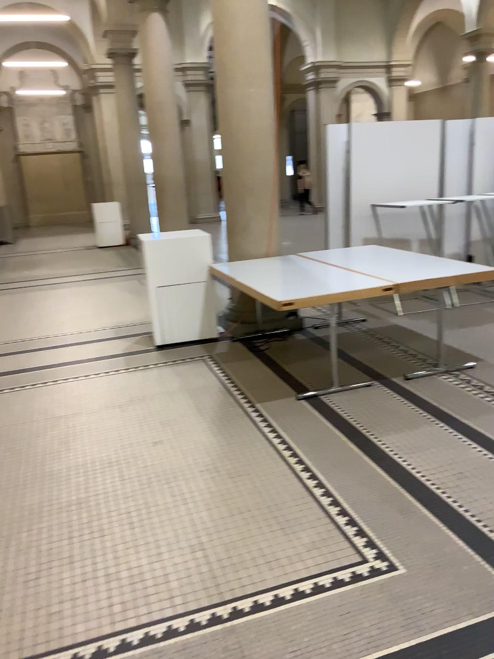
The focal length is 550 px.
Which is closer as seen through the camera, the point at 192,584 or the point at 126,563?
the point at 192,584

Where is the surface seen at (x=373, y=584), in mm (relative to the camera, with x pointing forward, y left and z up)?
(2061, -478, -985)

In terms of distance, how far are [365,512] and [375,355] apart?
82.0 inches

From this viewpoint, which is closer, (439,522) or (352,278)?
(439,522)

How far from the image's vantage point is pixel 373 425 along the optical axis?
3273 mm

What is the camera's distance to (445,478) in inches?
105

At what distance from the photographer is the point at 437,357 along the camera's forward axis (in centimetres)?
430

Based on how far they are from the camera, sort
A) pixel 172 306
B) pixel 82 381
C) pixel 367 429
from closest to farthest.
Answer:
1. pixel 367 429
2. pixel 82 381
3. pixel 172 306

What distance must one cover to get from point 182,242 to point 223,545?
3115mm

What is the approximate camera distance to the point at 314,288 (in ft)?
11.9

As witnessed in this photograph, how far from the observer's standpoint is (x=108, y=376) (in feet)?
14.3

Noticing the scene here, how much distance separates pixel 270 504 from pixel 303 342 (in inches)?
93.1

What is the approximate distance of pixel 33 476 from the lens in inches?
116

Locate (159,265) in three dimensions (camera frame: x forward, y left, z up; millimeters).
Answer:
(4875, 768, 508)

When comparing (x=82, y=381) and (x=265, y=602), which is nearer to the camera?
(x=265, y=602)

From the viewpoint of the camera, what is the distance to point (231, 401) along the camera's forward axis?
3.76 metres

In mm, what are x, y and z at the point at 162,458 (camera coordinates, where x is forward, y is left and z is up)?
(3059, 468, -759)

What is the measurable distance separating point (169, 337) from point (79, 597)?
9.65ft

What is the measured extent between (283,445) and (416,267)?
1.92 m

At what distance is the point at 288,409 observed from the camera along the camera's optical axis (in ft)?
11.7

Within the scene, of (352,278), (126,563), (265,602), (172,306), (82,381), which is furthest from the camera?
(172,306)

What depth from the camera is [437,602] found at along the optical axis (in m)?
1.94

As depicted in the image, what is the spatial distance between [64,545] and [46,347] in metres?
2.86
